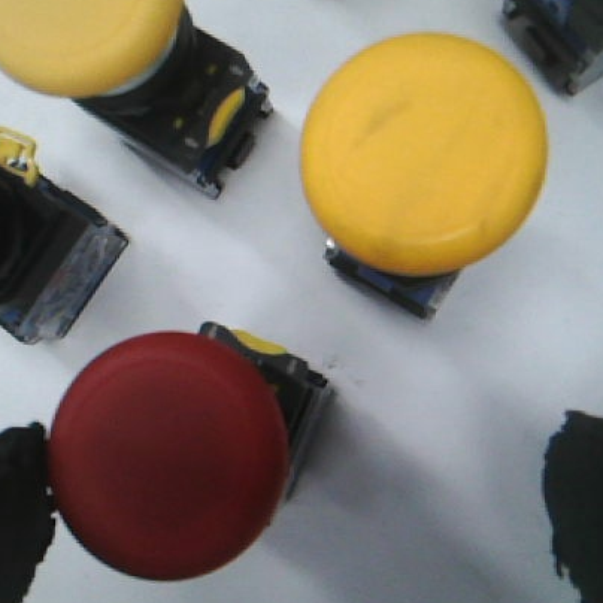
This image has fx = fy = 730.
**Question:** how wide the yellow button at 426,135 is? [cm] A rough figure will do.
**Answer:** 4 cm.

